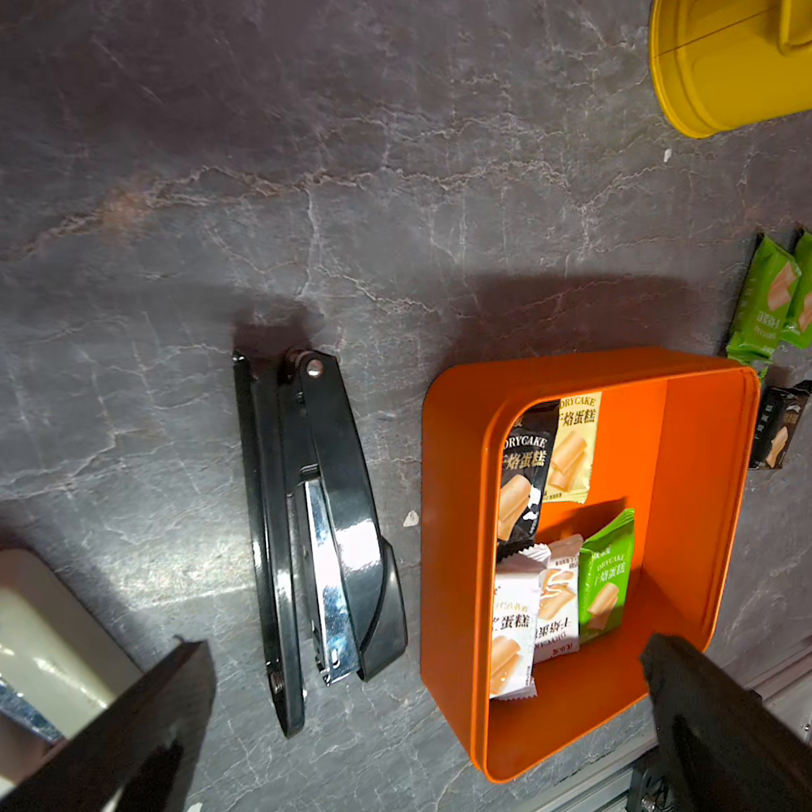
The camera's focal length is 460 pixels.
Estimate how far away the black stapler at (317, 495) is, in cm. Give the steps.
Actual size ~ 13.7 cm
Edge pixels: (300, 351), (340, 679)
Size in pixels = sqrt((340 - 300)**2 + (679 - 351)**2) = 330 px
Depth = focal length * actual size / size in pixels = 460 * 13.7 / 330 = 19.1 cm
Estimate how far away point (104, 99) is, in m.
0.142
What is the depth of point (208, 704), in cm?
9.5
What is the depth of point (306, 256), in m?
0.181
